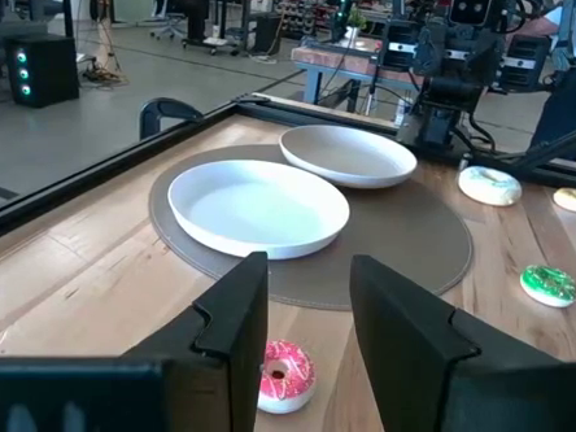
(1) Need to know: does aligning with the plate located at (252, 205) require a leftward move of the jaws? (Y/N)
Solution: Y
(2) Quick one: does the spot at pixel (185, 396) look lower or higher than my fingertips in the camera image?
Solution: lower
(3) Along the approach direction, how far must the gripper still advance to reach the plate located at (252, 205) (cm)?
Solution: 37.2 cm
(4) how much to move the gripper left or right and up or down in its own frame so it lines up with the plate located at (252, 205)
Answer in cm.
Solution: 4.4 cm left, 11.8 cm down
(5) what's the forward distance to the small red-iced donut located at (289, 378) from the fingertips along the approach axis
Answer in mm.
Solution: 129 mm
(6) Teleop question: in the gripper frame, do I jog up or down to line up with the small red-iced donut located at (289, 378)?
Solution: down
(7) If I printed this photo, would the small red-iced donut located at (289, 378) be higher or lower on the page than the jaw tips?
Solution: lower
